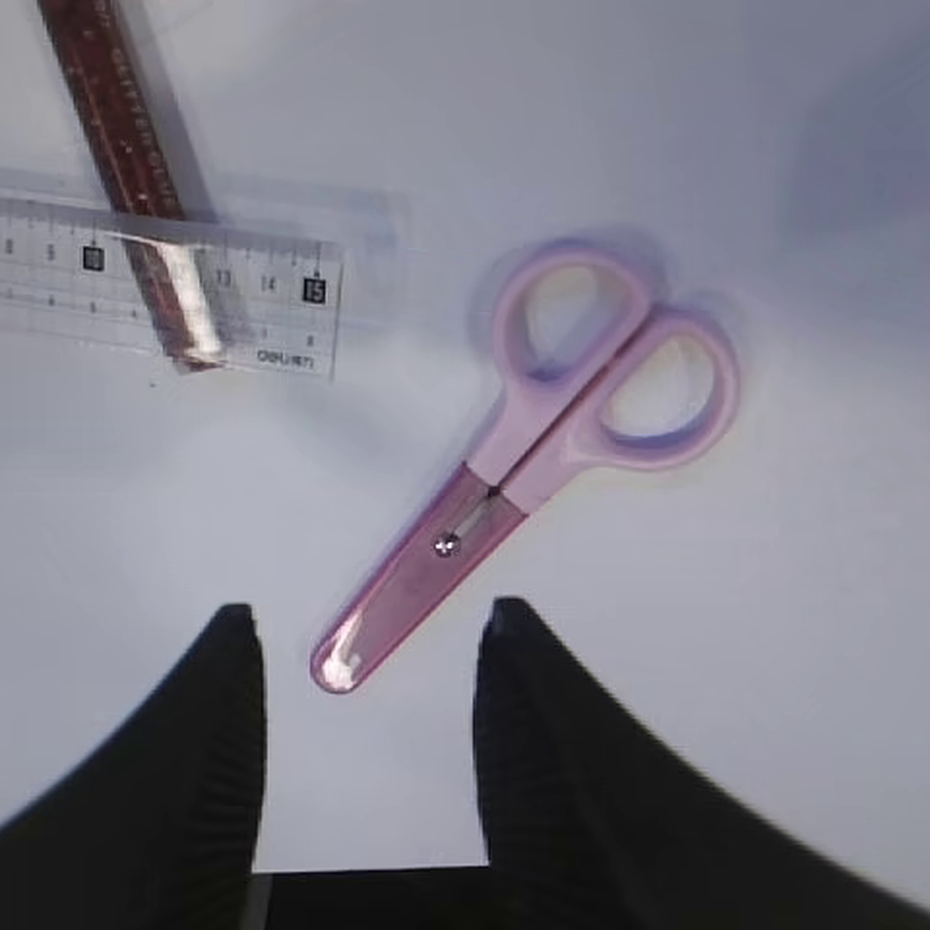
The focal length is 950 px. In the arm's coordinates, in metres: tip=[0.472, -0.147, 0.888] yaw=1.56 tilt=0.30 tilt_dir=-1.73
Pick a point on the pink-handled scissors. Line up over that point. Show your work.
Pink-handled scissors: pixel (543, 456)
Spot straight below the gripper: (481, 386)
Gap right in the picture ≈ 0.014 m
Gap up in the picture ≈ -0.013 m
Picture right, in the arm's axes = (cos(yaw), sin(yaw)) = (cos(1.56), sin(1.56)) = (0.011, 1.000)
Picture up, in the arm's axes = (-sin(yaw), cos(yaw)) = (-1.000, 0.011)
Move = gap right × picture right + gap up × picture up = 0.014 × (0.011, 1.000) + (-0.013) × (-1.000, 0.011) = (0.013, 0.014) m
Target = tip + move = (0.472, -0.147) + (0.013, 0.014) = (0.485, -0.133) m
Distance to move = √(0.013² + 0.014²) = 0.019 m
Lined up to begin with (within 0.02 m)? 0.019 < 0.02, so yes
